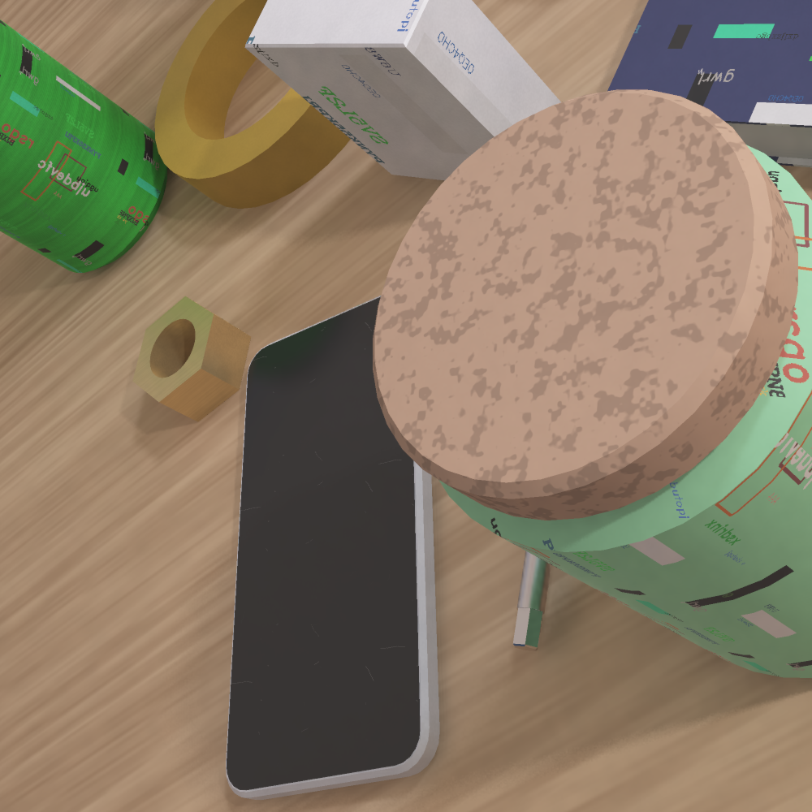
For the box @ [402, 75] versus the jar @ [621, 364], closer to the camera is the jar.
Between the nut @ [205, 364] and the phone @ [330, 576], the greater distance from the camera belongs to the nut.
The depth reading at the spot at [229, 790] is 36 cm.
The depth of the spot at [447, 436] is 19 cm.
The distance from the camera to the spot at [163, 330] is 44 cm.
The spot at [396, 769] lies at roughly 31 cm from the camera.
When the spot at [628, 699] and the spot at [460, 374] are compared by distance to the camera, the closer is the spot at [460, 374].
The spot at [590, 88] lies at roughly 38 cm from the camera.
